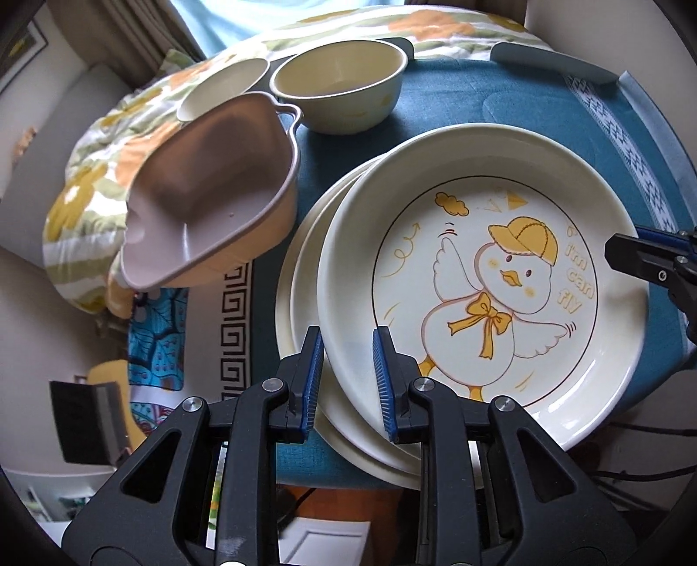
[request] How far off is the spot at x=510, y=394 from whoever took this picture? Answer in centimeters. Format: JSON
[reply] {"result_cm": 10.6}
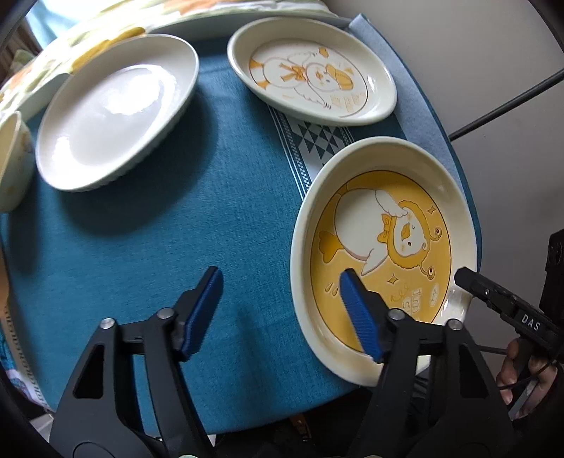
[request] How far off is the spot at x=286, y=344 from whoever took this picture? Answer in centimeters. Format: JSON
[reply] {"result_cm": 14.2}
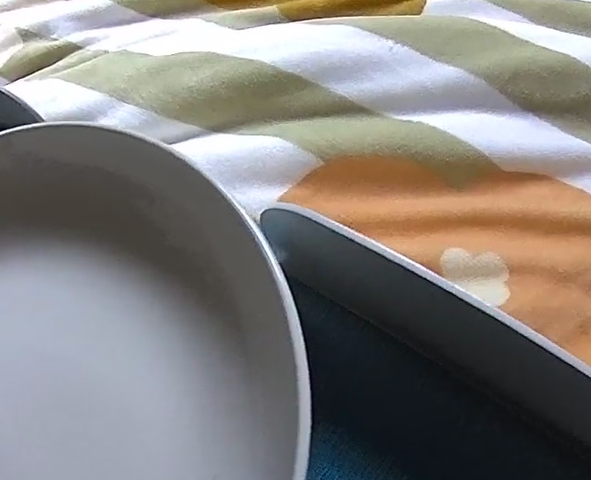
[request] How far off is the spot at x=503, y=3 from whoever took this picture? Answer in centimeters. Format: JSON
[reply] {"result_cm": 47.5}
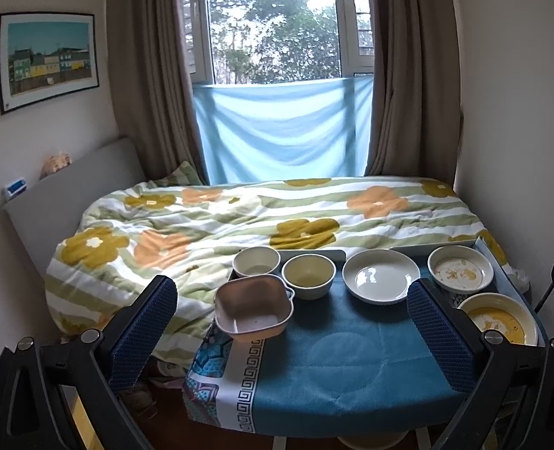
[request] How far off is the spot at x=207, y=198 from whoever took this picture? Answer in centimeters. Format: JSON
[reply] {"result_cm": 147.8}
